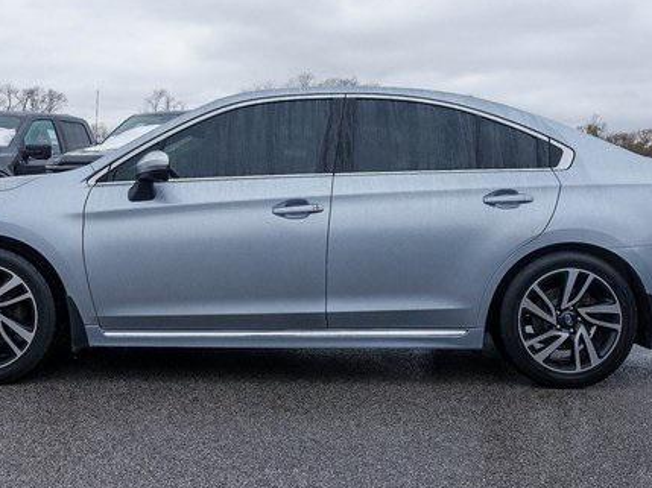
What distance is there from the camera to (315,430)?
166 inches

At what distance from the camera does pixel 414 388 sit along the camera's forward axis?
5.03 m

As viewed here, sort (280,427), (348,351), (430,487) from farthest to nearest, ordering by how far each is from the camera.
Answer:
(348,351) → (280,427) → (430,487)

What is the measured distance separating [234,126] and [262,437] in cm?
179

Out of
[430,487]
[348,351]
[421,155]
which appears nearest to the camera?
[430,487]

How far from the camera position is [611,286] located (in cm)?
491

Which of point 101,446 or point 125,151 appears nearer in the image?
point 101,446

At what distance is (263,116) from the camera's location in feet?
16.5

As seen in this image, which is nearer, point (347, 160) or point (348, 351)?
point (347, 160)

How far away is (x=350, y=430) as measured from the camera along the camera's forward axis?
13.9ft

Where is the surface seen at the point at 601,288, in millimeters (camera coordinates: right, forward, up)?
(1478, 4935, -235)

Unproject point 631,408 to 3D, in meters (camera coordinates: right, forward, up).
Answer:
(1.55, 4.70, -0.83)

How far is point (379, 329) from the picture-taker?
488cm

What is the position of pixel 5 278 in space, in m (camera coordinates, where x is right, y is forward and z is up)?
(-1.75, 4.86, -0.19)

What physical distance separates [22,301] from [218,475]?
184cm

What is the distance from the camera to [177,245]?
4778mm

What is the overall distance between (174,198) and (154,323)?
0.68m

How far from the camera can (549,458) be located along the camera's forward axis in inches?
154

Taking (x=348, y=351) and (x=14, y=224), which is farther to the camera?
(x=348, y=351)

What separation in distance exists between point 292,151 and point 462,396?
1613 millimetres

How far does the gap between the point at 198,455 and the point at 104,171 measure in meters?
1.82

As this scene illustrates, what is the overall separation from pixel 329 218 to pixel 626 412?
1.79 m

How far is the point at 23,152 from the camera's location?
11473 mm
